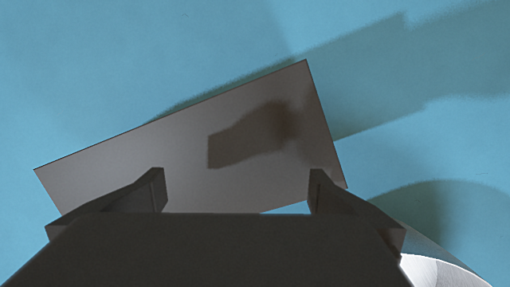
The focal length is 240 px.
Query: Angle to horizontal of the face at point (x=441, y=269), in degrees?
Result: 76°
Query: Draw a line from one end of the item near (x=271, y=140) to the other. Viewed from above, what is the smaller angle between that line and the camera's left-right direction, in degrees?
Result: 21°
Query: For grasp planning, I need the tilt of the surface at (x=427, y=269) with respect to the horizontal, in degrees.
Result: 0°
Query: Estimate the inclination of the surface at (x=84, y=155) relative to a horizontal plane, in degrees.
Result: 1°
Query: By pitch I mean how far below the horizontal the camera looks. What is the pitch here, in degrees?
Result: 73°
